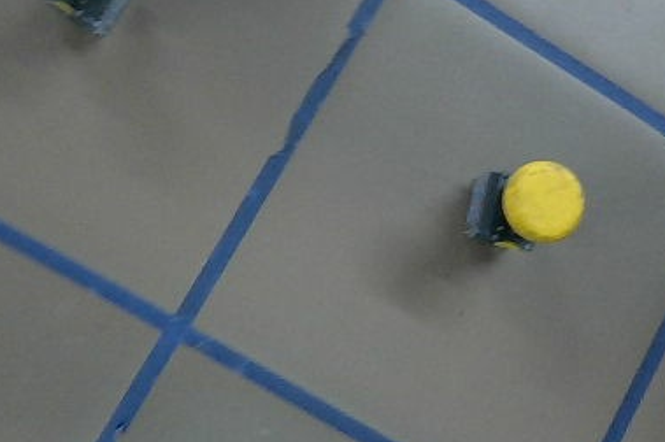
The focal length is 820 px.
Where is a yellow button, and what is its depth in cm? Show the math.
Location: (543, 197)
Endpoints: (502, 201), (583, 201)
Apparent size = 583 - 502 = 81 px
True size ≈ 3.7 cm
Depth = focal length · true size / apparent size = 820 · 3.7 / 81 = 37.5 cm
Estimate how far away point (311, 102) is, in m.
0.439
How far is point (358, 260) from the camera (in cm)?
43.8
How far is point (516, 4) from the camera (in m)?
0.462
